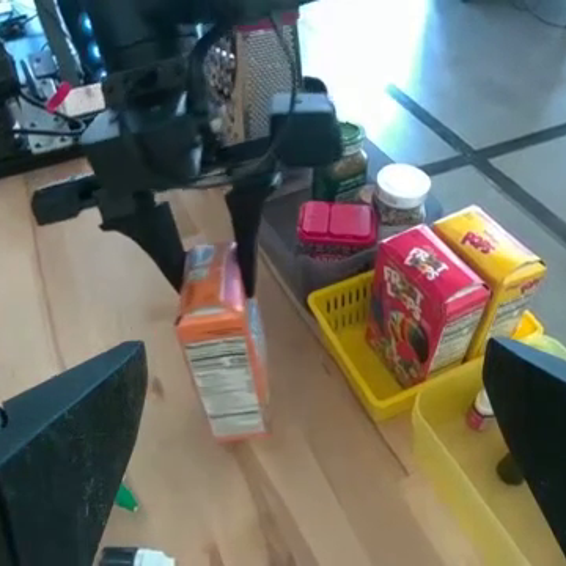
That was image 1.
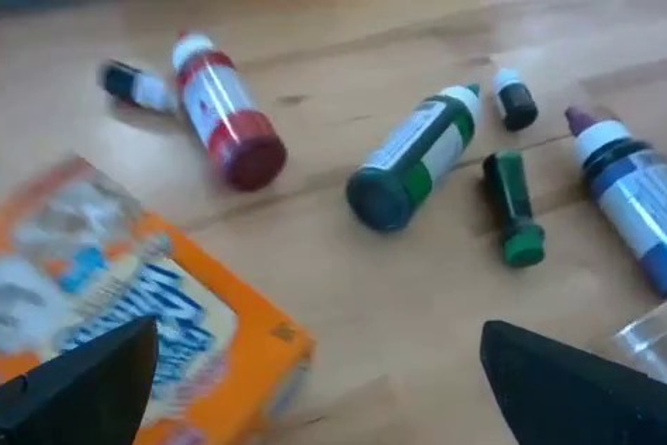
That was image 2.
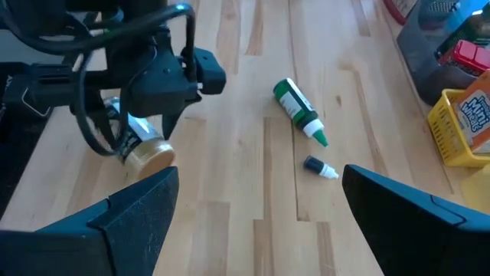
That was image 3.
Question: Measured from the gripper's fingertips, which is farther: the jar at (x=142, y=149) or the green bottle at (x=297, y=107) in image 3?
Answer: green bottle

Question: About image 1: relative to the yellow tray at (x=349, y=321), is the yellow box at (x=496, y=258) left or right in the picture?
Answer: right

